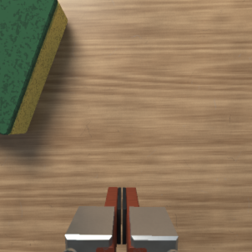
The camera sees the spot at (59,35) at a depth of nineteen centimetres.
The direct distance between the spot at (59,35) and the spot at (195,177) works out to eighteen centimetres.
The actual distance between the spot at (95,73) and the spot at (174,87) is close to seven centimetres.
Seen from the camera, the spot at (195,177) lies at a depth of twenty centimetres.
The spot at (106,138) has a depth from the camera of twenty centimetres.
